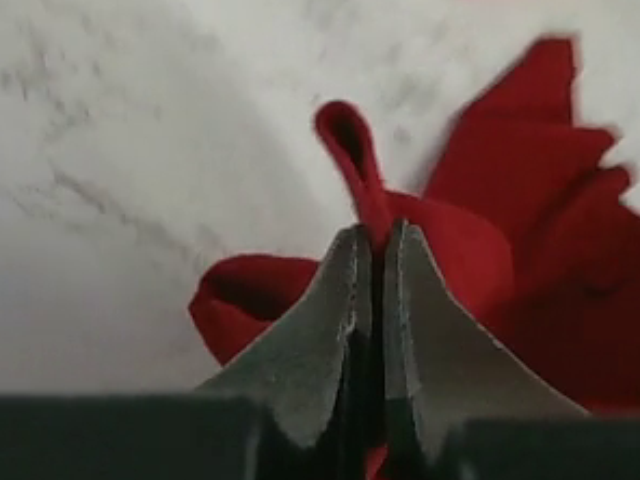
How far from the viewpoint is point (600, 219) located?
49.9 centimetres

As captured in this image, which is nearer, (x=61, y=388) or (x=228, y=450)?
(x=228, y=450)

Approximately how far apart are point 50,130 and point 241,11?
0.115 meters

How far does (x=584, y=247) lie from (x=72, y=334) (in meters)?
0.286

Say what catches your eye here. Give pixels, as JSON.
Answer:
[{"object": "pinched cloth", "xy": [372, 184]}]

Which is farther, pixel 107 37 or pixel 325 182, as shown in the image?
pixel 325 182

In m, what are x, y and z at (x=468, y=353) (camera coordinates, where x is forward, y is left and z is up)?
(0.090, -0.016, -0.012)

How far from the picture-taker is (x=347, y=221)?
1.459ft

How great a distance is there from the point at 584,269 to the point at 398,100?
5.74 inches

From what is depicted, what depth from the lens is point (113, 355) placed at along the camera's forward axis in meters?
0.383

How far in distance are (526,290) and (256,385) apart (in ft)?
1.351

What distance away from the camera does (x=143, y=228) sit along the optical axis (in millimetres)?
395

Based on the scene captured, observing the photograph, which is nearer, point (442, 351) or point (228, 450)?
point (228, 450)

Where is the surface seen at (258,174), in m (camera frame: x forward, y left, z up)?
(0.424, 0.030, 0.033)

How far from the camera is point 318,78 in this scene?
17.60 inches

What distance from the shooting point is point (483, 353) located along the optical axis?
0.295 ft

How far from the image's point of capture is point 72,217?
38.1cm

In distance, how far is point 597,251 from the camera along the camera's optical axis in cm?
49.1
